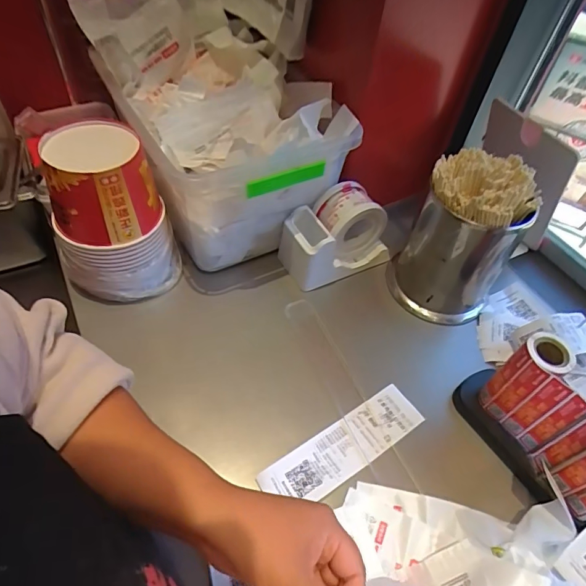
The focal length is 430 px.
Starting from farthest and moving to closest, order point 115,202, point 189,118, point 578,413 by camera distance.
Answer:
point 189,118 → point 115,202 → point 578,413

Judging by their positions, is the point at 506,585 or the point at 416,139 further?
the point at 416,139

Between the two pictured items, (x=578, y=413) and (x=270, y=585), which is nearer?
(x=270, y=585)

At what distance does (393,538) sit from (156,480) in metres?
0.25

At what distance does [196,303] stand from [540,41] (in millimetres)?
586

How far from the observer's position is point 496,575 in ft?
1.15

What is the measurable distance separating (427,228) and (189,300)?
333 millimetres

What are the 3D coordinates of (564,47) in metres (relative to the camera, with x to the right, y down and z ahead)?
(1.098, -0.993, 1.721)

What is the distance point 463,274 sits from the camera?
1.750ft

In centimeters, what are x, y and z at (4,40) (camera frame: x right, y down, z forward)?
(-52.9, -46.3, 78.0)

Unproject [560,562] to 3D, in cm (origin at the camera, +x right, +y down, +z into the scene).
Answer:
(25.5, 25.7, 40.5)

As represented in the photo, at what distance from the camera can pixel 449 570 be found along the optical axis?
1.221 ft

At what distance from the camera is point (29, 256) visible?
2.175ft

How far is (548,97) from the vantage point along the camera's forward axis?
192.9cm

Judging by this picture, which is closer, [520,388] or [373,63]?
[520,388]

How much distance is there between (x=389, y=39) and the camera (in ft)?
1.64

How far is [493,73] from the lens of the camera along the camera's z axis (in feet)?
1.89

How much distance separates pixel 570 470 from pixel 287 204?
0.43 m

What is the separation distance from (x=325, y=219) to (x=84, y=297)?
33.7 cm

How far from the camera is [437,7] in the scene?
52.1 centimetres

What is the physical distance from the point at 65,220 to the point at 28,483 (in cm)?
34.9

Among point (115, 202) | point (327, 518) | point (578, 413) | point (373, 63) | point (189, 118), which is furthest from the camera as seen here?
point (189, 118)

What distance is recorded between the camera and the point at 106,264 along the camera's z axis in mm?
509
